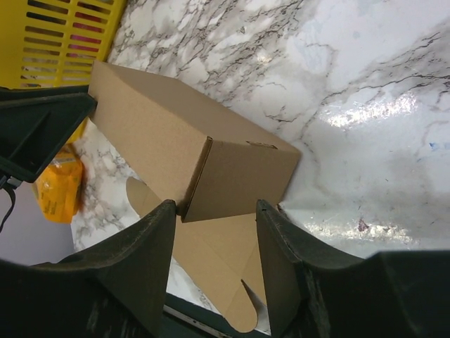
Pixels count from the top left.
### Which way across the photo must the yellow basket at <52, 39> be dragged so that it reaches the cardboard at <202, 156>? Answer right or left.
right

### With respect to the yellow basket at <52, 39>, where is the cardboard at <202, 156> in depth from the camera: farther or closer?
closer

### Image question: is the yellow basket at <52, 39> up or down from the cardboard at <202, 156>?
up

